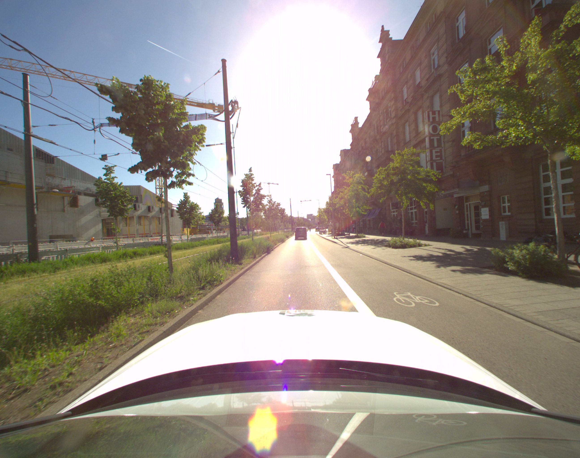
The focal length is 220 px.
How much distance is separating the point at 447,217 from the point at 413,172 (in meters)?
8.69

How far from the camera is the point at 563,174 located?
9899 mm

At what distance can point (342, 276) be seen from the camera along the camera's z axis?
6823 millimetres

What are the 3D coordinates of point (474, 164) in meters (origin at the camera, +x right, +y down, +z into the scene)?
(10.91, -3.78, 13.15)

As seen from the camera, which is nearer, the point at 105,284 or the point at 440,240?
the point at 105,284

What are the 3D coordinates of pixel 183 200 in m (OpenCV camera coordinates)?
(-13.03, -3.10, 25.54)

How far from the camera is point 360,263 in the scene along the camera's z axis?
29.6 feet

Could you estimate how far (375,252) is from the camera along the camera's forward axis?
1211 cm

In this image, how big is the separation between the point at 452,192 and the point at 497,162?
321 cm

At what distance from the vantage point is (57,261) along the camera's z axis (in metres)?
10.8

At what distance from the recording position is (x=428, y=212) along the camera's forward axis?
61.3ft

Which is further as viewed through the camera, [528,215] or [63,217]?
[63,217]

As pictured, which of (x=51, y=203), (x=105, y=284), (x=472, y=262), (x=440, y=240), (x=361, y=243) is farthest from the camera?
(x=51, y=203)

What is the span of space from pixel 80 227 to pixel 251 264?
110ft

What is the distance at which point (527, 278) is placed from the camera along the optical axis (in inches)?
206

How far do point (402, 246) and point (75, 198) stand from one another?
1527 inches

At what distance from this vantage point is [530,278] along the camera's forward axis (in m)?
5.21

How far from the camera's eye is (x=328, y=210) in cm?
4171

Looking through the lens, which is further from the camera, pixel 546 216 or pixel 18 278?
pixel 546 216

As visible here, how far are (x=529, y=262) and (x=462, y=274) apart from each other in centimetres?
145

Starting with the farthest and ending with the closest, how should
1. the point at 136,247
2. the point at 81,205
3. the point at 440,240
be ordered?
the point at 81,205, the point at 136,247, the point at 440,240

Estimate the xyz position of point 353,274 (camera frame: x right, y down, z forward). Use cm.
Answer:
(196, 150, 710)

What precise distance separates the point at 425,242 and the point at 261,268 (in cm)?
1152
